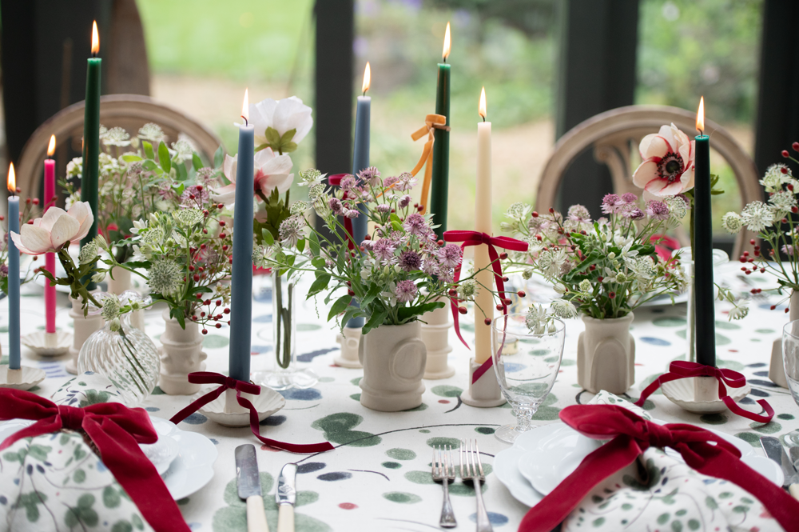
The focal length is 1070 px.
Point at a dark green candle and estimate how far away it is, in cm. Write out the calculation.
Position in the image: (704, 246)
Opposite edges: (701, 102), (704, 363)
Apparent size = sqrt((704 - 701)**2 + (363 - 102)**2) = 261 px
Real size ~ 27.7 cm
Depth = focal length * real size / apparent size = 1070 * 27.7 / 261 = 113.6 cm
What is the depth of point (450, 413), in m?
1.182
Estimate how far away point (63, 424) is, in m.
0.969
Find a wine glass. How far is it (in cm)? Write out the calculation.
Position in the image: (525, 368)
Opposite edges: (512, 442), (525, 315)
Apparent size = sqrt((525 - 512)**2 + (442 - 315)**2) = 128 px
Real size ~ 12.9 cm
Depth = focal length * real size / apparent size = 1070 * 12.9 / 128 = 107.8 cm
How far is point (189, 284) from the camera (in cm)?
117.1
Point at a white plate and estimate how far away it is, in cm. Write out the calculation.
Position in the image: (574, 447)
Opposite edges: (522, 457), (776, 464)
Apparent size = sqrt((776 - 522)**2 + (464 - 457)**2) = 254 px
Real size ~ 23.9 cm
Depth = focal length * real size / apparent size = 1070 * 23.9 / 254 = 100.7 cm
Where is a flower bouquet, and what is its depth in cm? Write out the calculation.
Position in the image: (371, 274)
Opposite edges: (313, 170), (419, 403)
Apparent size = sqrt((419 - 313)**2 + (403 - 170)**2) = 256 px
Real size ~ 27.4 cm
Depth = focal length * real size / apparent size = 1070 * 27.4 / 256 = 114.5 cm
